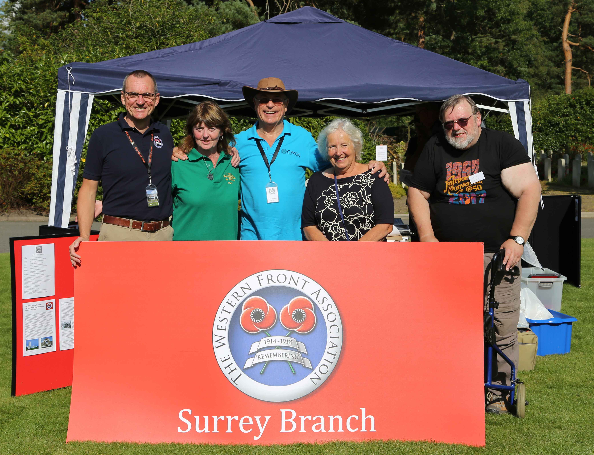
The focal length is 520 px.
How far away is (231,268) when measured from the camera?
9.27 feet

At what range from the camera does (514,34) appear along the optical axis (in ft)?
92.4

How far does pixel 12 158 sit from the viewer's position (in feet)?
42.2

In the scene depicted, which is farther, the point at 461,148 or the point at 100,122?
the point at 100,122

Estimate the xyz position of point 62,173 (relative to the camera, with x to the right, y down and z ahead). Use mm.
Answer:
(-2062, -476, 4555)

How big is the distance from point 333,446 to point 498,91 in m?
3.84

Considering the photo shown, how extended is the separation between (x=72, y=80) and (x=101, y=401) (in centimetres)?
302

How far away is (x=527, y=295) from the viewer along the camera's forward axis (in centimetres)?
447

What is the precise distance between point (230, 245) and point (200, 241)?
0.16m

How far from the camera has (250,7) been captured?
69.5ft

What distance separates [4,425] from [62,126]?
2.57 m

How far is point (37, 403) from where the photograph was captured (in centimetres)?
343

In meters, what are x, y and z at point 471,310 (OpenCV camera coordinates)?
(0.94, 0.45, 2.78)

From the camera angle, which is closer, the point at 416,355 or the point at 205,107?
the point at 416,355

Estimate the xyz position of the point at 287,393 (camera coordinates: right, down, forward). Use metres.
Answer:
(-0.05, 0.89, 2.77)

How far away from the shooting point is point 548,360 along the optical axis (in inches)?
167

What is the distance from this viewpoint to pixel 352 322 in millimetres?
2797

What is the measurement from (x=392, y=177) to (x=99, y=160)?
15.7 meters

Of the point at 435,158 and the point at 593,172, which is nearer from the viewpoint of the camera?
the point at 435,158

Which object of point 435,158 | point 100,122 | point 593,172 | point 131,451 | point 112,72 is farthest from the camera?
point 593,172

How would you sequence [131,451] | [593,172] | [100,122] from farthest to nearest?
[593,172]
[100,122]
[131,451]

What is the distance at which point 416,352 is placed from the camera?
2.77 meters

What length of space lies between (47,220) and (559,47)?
146 ft
